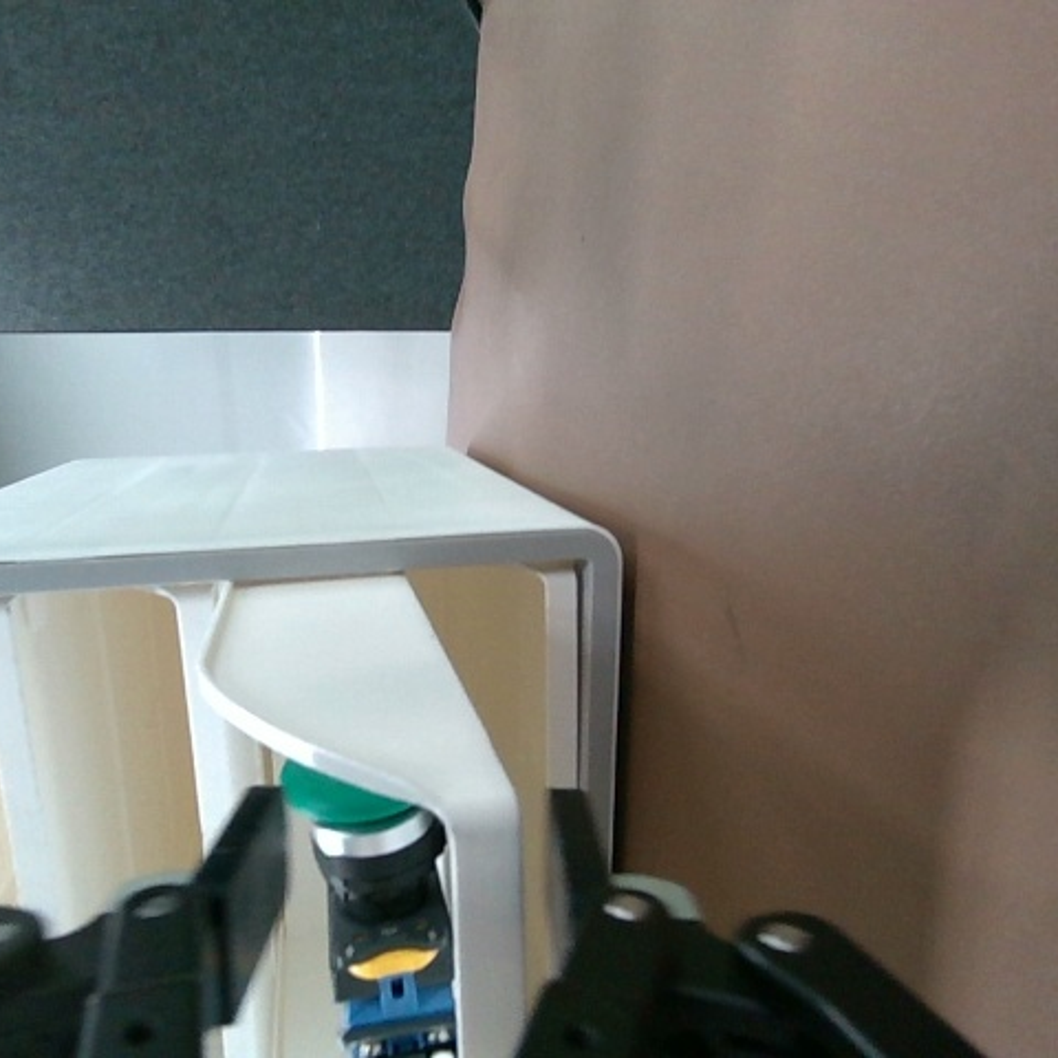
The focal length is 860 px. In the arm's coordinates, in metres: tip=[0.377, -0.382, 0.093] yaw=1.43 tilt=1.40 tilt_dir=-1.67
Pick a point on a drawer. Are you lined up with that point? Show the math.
Drawer: pixel (417, 752)
Going straight down, the gripper lands at: (873, 810)
Offset right in the image ≈ -0.002 m
Offset up in the image ≈ 0.021 m
Image right, in the arm's axes = (cos(yaw), sin(yaw)) = (cos(1.43), sin(1.43)) = (0.140, 0.990)
Image up, in the arm's axes = (-sin(yaw), cos(yaw)) = (-0.990, 0.140)
Move = offset right × image right + offset up × image up = -0.002 × (0.140, 0.990) + 0.021 × (-0.990, 0.140) = (-0.021, 0.001) m
Goal = tip + move = (0.377, -0.382) + (-0.021, 0.001) = (0.356, -0.381) m
Length of the move = √((-0.021)² + 0.001²) = 0.021 m
Lined up (within 0.02 m)? 0.021 ≥ 0.02, so no
